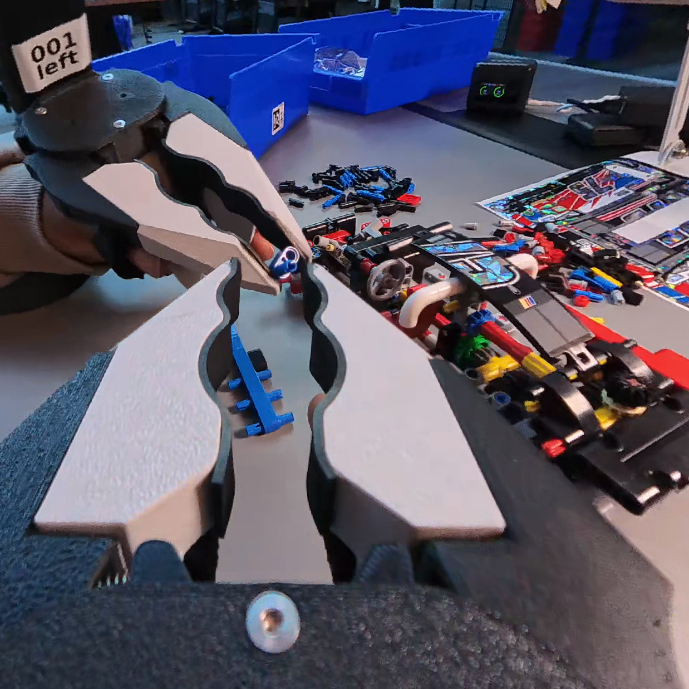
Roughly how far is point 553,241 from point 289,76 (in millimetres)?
369

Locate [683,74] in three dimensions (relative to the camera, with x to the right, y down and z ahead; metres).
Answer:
(0.265, -0.220, 0.389)

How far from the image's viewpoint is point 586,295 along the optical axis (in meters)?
0.31

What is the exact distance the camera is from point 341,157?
501 millimetres

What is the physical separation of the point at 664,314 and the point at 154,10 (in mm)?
3480

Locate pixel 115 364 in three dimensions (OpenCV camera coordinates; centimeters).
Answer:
(-4.7, 0.4, 8.5)

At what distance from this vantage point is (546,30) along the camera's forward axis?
4410 mm

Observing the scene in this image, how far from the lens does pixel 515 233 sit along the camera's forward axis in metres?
0.37

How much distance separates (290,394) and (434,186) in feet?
0.98

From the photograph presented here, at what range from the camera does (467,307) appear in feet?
0.72

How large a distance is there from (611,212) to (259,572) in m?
0.38

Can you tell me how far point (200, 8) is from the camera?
14.502ft

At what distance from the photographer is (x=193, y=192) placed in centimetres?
21.7

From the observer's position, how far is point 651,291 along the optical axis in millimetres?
318

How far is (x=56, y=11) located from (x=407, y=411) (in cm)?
22.3

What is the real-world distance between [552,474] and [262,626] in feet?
0.16

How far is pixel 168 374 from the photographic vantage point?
0.09 metres

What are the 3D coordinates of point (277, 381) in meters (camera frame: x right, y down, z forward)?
(-0.039, 0.018, 0.244)
